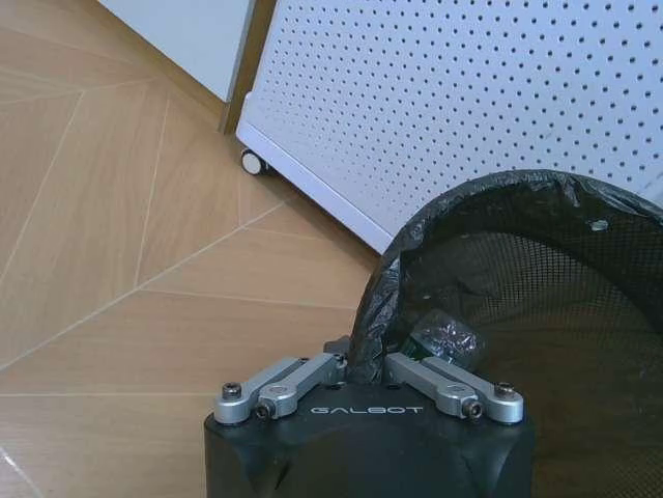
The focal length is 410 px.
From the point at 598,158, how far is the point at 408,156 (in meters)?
0.23

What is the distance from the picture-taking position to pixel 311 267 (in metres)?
0.70

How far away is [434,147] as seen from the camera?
54.8 cm

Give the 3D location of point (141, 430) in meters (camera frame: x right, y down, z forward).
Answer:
(-0.211, 0.195, 0.444)

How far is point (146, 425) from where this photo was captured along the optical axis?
449 millimetres

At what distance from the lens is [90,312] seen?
507 mm

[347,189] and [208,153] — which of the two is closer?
[347,189]

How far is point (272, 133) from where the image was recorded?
692 millimetres

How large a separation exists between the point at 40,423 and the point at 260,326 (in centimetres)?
27.0

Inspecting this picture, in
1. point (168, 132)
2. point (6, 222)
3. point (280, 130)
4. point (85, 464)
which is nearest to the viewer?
point (85, 464)

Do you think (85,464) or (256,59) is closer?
(85,464)

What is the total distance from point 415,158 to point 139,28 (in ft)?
2.05

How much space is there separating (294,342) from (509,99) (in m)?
0.42

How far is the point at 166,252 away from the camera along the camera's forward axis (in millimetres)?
609

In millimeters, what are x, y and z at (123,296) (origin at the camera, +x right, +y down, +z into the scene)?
(-278, 58, 537)

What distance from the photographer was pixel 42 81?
74.4 centimetres

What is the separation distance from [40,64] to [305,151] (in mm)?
555

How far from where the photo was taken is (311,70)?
60.0 cm

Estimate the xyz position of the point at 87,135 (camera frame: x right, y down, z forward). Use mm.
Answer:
(-427, -203, 702)

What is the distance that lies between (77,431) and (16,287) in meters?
0.20

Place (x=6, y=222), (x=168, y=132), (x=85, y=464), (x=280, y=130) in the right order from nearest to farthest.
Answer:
(x=85, y=464) → (x=6, y=222) → (x=280, y=130) → (x=168, y=132)

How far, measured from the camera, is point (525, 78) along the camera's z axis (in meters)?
0.46

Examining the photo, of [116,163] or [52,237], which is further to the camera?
[116,163]
